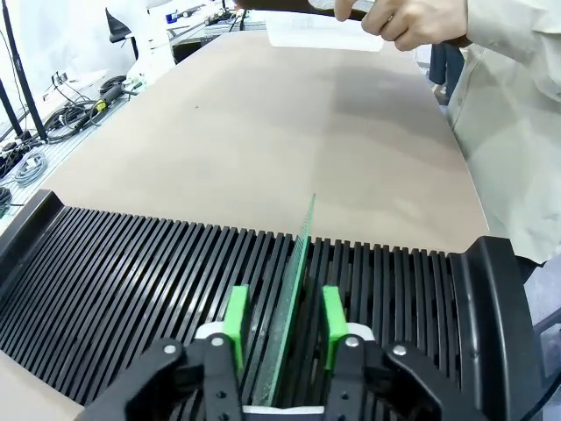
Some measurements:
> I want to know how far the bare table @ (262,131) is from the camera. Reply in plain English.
It's 42.3 centimeters away.
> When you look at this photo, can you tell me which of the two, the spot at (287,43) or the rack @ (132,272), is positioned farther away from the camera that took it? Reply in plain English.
The spot at (287,43) sits farther back.
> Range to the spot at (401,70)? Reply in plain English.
Roughly 59.5 centimeters.
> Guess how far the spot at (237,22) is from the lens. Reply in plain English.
Somewhere near 168.6 centimeters.
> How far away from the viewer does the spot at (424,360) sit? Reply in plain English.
It's roughly 9.6 centimeters from the lens.
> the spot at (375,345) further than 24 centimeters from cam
No
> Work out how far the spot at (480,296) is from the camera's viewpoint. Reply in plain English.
I'd say 19.0 centimeters.
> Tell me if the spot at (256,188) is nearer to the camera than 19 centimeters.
No
